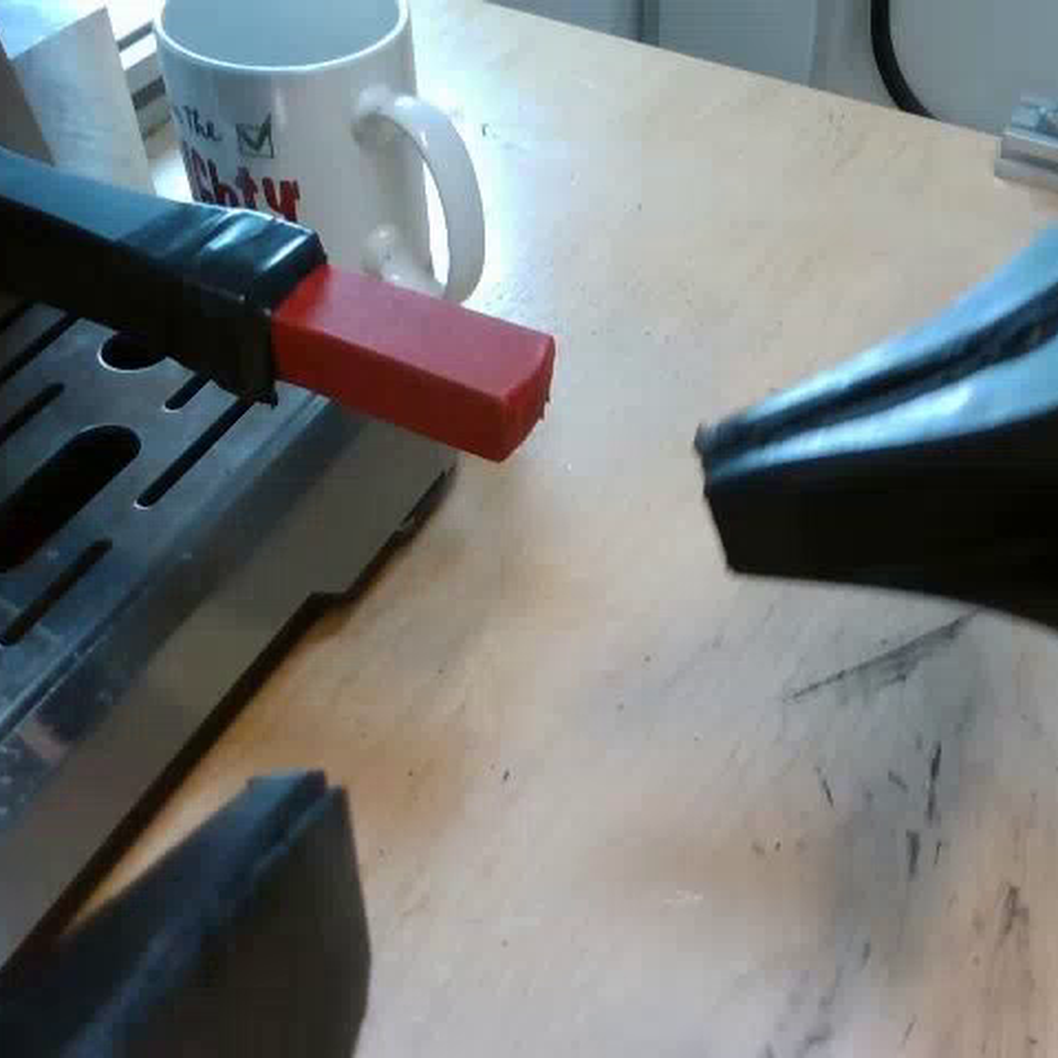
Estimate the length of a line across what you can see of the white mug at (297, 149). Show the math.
Physical size ≈ 9.7 cm
Edges: (184, 149), (466, 149)
Size in the image = 466 - 184 = 282 px
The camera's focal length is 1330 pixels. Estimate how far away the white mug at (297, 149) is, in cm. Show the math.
Depth = focal length × physical size / size in the image = 1330 × 9.7 / 282 = 45.7 cm
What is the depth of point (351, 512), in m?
0.368
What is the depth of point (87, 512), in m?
0.330
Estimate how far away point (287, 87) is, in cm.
41.5
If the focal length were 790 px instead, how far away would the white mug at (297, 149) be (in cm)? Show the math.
Depth = focal length × physical size / size in the image = 790 × 9.7 / 282 = 27.2 cm
